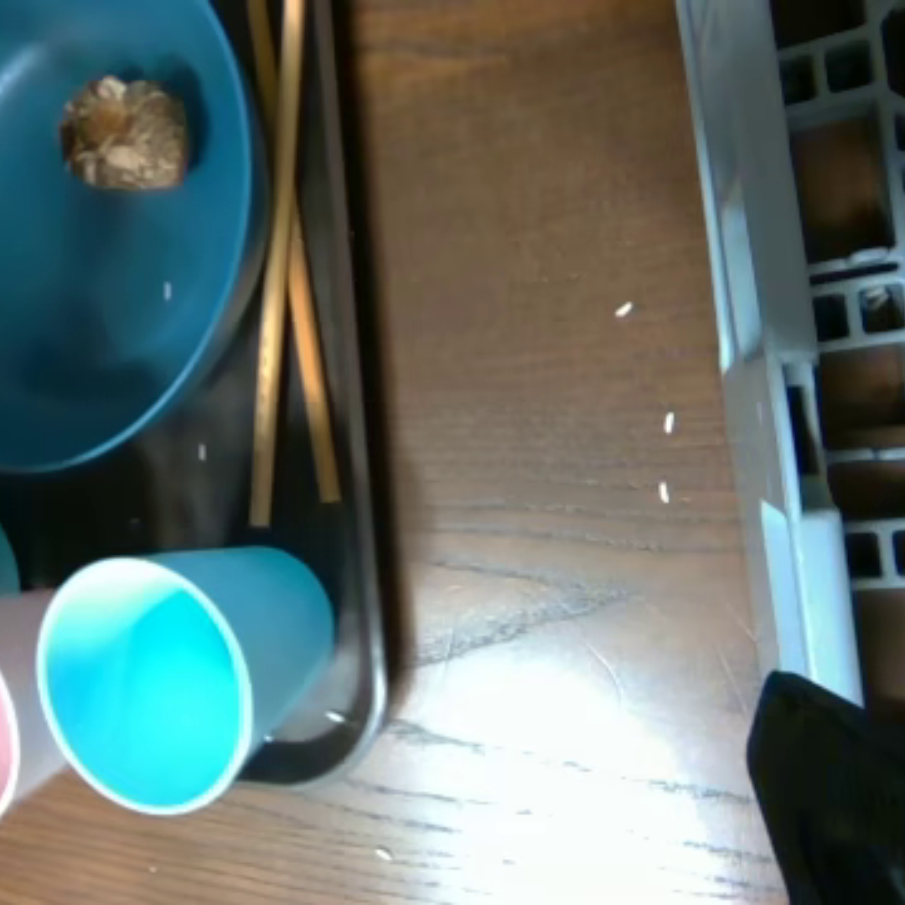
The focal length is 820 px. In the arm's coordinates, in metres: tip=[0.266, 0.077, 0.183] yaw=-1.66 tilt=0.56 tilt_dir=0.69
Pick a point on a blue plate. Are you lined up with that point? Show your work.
Blue plate: pixel (46, 292)
Where the gripper would land: (575, 532)
Gap right in the picture ≈ -0.220 m
Gap up in the picture ≈ 0.091 m
Picture right, in the arm's axes = (cos(yaw), sin(yaw)) = (cos(-1.66), sin(-1.66)) = (-0.089, -0.996)
Picture up, in the arm's axes = (-sin(yaw), cos(yaw)) = (0.996, -0.089)
Move = gap right · picture right + gap up · picture up = -0.220 · (-0.089, -0.996) + 0.091 · (0.996, -0.089) = (0.110, 0.211) m
Target = tip + move = (0.266, 0.077) + (0.110, 0.211) = (0.376, 0.288) m
Length of the move = √(0.110² + 0.211²) = 0.238 m
Lined up (within 0.02 m)? 0.238 ≥ 0.02, so no
